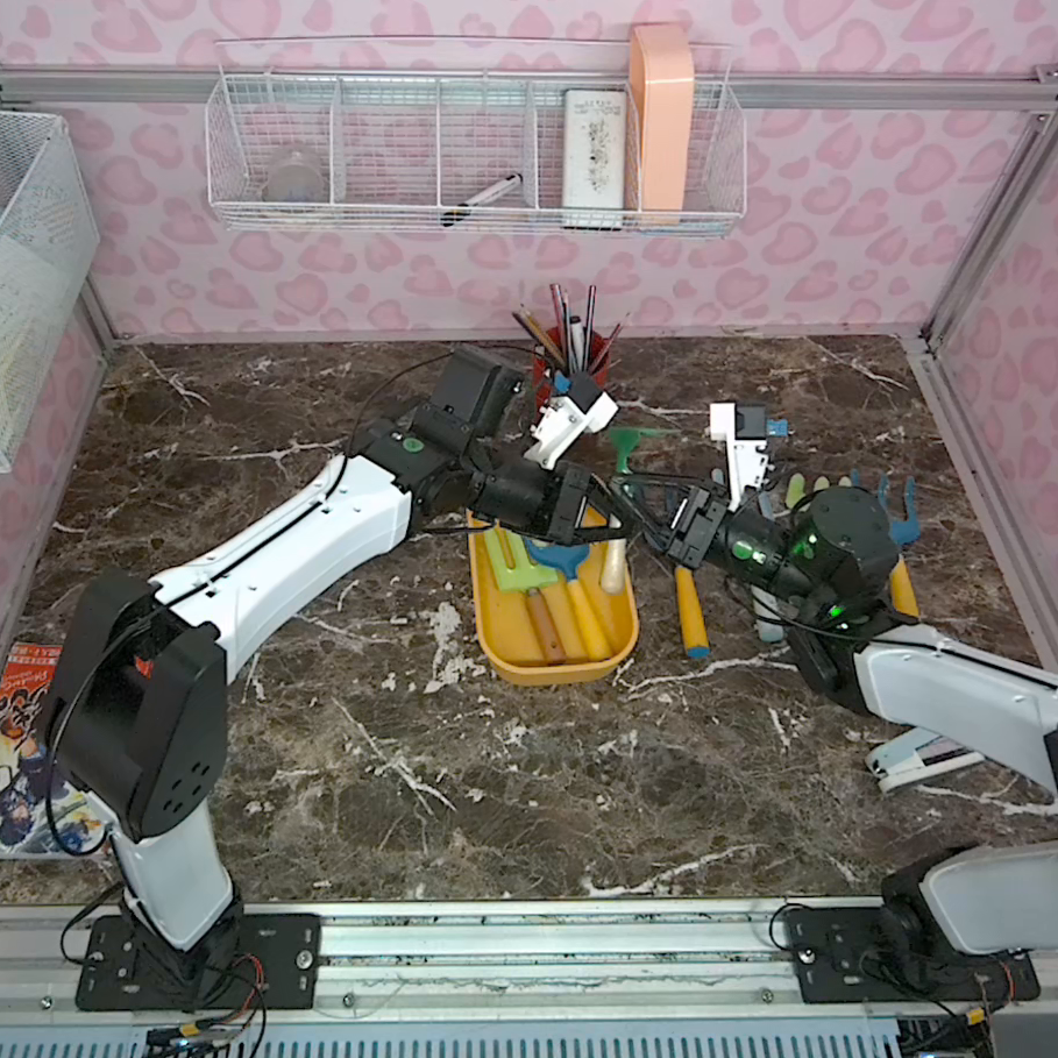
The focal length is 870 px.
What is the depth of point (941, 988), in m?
0.69
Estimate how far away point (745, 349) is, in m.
1.22
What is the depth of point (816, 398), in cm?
116.1
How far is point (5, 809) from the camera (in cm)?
81.9
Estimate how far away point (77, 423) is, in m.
1.21
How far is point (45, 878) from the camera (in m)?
0.80
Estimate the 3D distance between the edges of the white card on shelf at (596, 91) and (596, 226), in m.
0.15
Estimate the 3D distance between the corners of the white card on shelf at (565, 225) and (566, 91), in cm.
14.6
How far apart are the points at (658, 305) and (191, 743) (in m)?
0.94
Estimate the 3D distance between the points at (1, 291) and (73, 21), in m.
0.30
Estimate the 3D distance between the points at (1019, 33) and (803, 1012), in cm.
98.9
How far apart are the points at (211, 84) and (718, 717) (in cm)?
84.7
